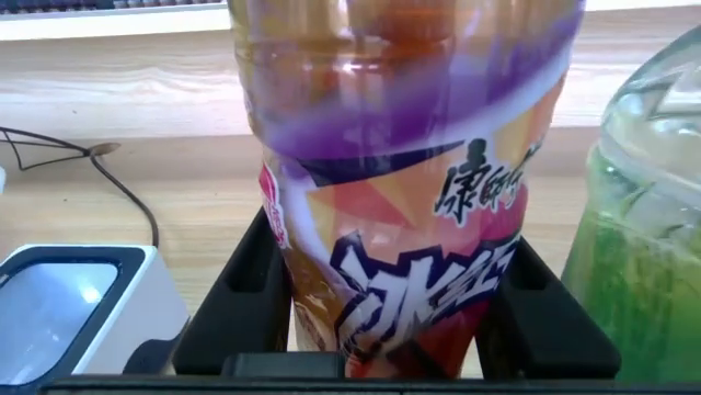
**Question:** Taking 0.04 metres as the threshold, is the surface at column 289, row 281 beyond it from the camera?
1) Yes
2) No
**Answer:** 1

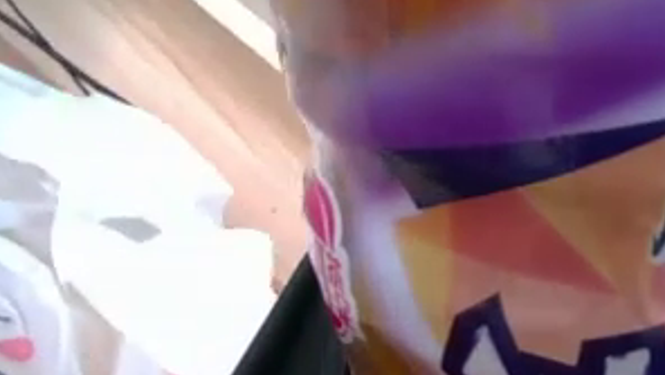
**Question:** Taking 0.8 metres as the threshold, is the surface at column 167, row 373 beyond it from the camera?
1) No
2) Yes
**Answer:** 1

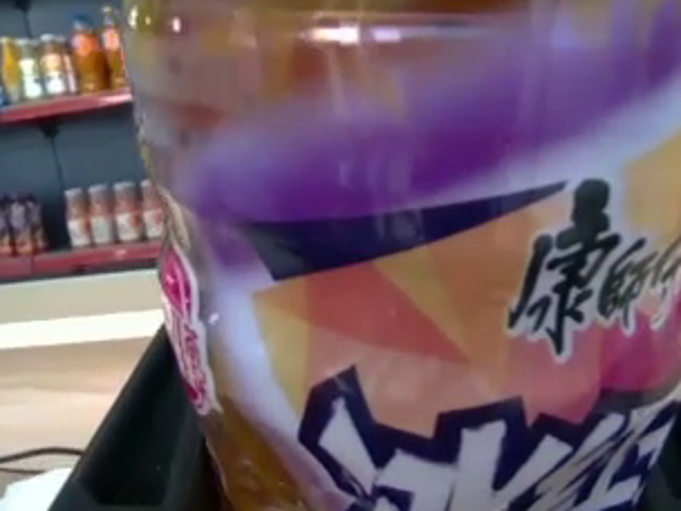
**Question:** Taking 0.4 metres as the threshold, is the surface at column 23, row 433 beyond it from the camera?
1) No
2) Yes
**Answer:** 2

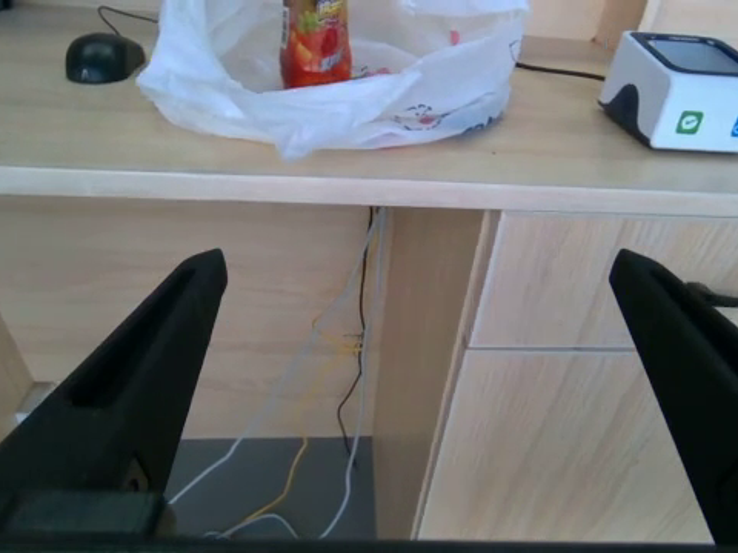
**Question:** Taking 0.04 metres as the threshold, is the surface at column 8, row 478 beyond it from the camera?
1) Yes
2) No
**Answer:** 1

